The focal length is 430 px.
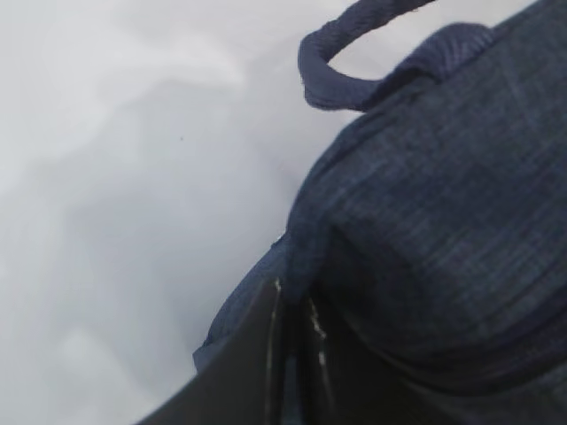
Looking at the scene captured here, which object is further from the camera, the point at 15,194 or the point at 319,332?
the point at 15,194

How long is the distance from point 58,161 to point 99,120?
4.1 cm

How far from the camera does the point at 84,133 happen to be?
0.286m

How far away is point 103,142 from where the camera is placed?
11.23 inches

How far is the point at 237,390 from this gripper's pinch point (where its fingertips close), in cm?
5.2

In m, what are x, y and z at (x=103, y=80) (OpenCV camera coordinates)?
(-0.131, -0.086, 0.318)

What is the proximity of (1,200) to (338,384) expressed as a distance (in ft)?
0.802

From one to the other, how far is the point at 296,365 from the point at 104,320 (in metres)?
0.146

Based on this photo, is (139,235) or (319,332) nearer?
(319,332)

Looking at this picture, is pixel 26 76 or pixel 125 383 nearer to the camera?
pixel 125 383

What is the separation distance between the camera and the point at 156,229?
0.256 meters

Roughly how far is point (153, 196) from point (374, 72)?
0.721ft

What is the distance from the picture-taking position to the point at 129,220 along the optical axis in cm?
25.7

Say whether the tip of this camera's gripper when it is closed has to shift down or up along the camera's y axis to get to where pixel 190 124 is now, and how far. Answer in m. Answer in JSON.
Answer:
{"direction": "up", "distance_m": 0.088}

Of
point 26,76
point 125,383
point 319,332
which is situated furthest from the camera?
point 26,76

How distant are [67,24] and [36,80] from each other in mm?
68

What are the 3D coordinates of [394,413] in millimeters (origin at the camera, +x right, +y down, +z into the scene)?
(16, 31, 63)

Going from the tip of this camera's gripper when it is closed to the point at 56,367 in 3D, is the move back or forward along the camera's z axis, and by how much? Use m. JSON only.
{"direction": "forward", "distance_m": 0.085}

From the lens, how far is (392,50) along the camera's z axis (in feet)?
1.315

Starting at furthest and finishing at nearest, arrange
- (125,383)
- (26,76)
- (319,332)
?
(26,76), (125,383), (319,332)

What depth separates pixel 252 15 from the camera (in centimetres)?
40.4

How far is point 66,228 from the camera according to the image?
9.65 inches

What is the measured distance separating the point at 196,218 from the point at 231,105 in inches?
4.14

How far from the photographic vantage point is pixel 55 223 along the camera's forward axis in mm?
245

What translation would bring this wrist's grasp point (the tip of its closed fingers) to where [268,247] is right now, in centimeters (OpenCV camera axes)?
(-1.2, -0.5, 14.5)

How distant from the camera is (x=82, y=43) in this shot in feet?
1.099

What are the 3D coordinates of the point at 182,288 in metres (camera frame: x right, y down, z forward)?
(-0.055, 0.049, 0.239)
